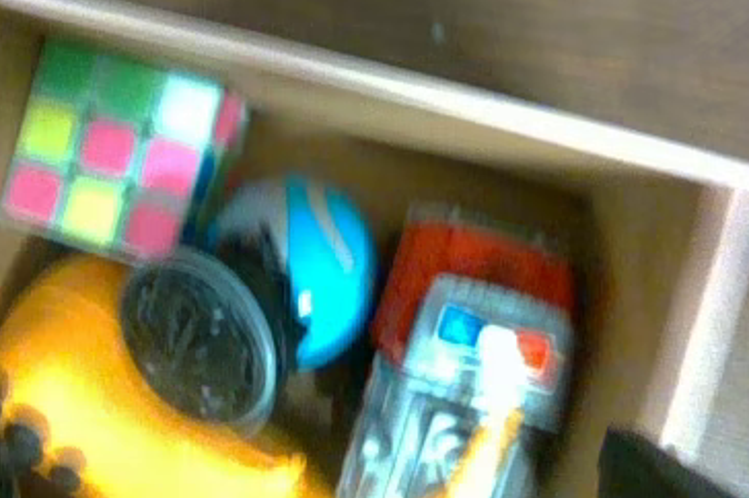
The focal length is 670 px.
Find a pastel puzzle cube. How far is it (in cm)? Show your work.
Location: (132, 126)
Opposite edges: (22, 129), (218, 182)
Apparent span = √((218 − 22)² + (182 − 129)²) = 203 px
True span ≈ 6.0 cm
Distance = focal length × true span ÷ apparent span = 670 × 6.0 ÷ 203 = 19.8 cm
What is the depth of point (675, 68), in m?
0.24
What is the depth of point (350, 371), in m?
0.25
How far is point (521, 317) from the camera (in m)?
0.18
